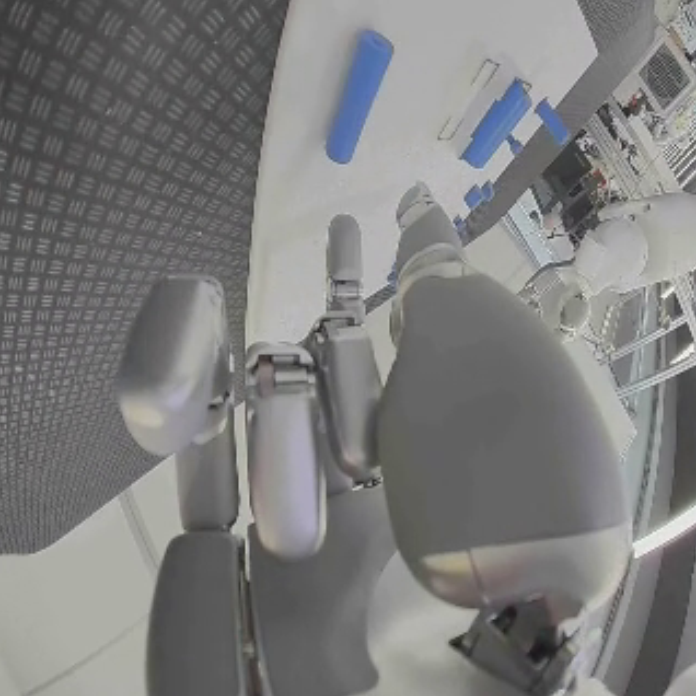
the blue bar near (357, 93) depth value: 0.101 m.
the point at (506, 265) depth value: 1.153 m.
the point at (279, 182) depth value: 0.138 m.
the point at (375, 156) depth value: 0.165 m.
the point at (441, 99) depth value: 0.148 m.
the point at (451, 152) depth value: 0.210 m.
